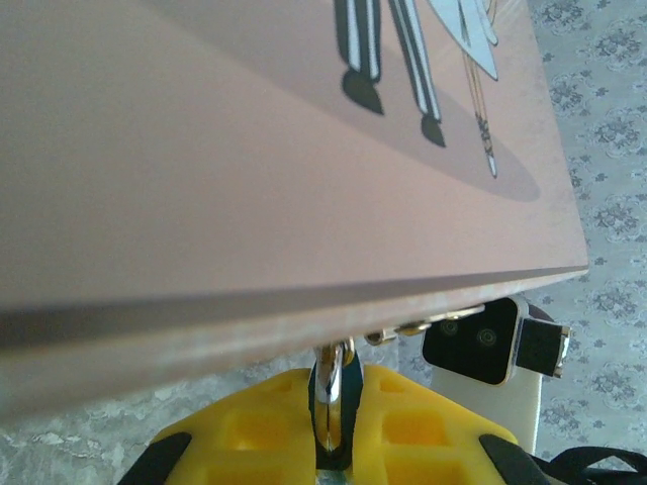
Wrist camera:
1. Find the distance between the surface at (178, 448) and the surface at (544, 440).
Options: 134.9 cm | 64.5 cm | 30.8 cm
64.5 cm
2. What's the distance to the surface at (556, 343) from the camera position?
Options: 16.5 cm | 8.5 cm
16.5 cm
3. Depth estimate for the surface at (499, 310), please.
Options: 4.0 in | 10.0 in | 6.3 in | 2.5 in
6.3 in
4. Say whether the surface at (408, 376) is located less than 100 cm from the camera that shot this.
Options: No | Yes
Yes
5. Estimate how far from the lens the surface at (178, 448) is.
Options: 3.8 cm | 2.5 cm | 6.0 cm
6.0 cm
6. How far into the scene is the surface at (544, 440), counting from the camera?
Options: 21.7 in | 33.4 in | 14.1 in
21.7 in
